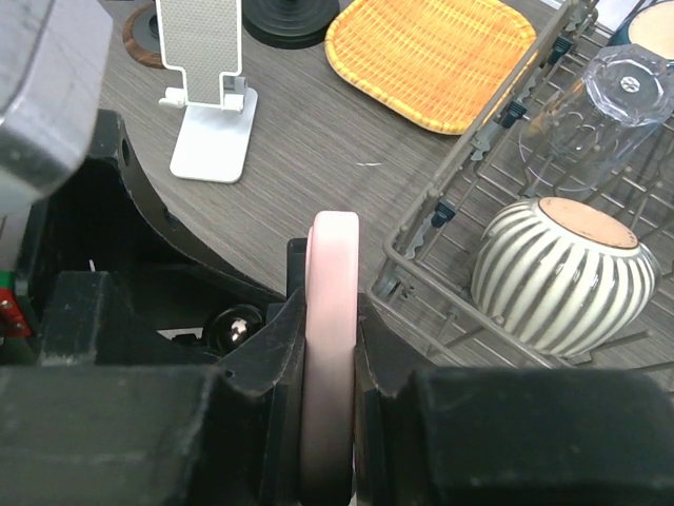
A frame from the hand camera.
Question: For this image, determine the depth of the surface at (293, 367). In centimetres, please. Format: JSON
Answer: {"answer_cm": 8.0}

Question: What is the depth value of the surface at (403, 134) in centimetres? Format: JSON
Answer: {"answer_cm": 41.4}

Question: Work out how far the surface at (391, 284) is from the camera's viewpoint. In centimetres, please. Format: JSON
Answer: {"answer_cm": 31.5}

